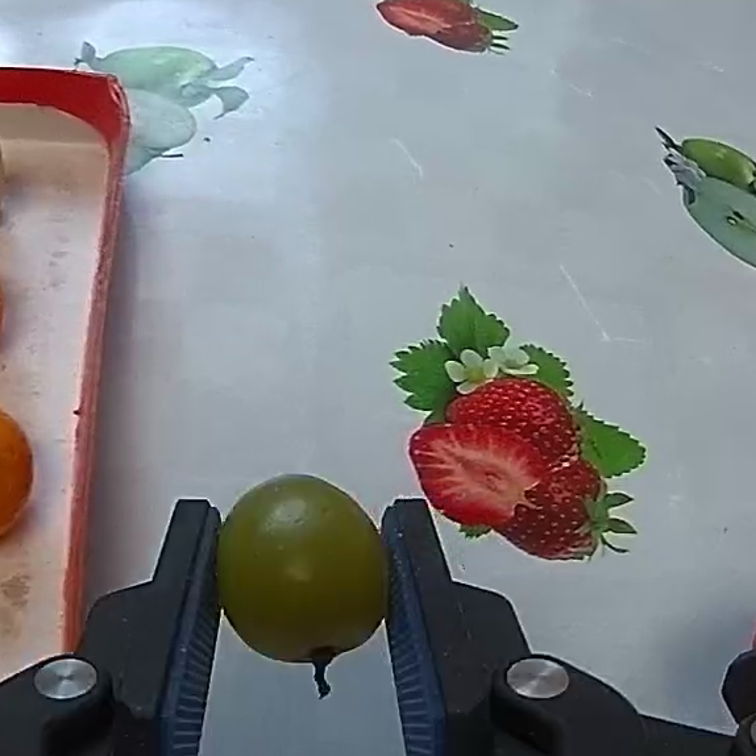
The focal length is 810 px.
(1) The green fruit at pixel x=298, y=559: how wide, in cm? Round it.
Solution: 3
(2) How far off is the green fruit at pixel x=298, y=559 from whoever took this picture, in cm? Round it.
Solution: 11
